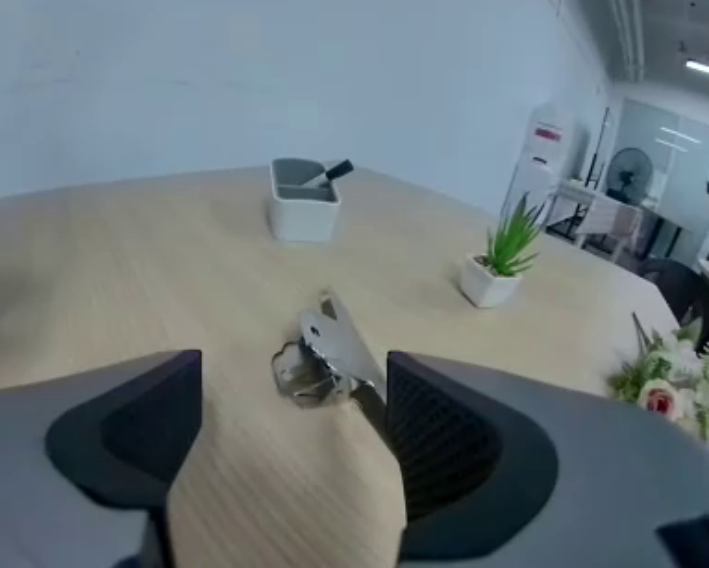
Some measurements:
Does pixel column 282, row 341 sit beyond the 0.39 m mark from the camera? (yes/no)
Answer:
No
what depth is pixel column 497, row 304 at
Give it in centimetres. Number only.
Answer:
34.3
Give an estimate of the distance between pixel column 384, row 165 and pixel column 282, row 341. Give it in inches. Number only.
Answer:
43.2
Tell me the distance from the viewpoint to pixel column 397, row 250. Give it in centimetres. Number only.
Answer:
42.0
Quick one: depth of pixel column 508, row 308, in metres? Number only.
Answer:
0.353
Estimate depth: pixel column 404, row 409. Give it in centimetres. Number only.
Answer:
9.6
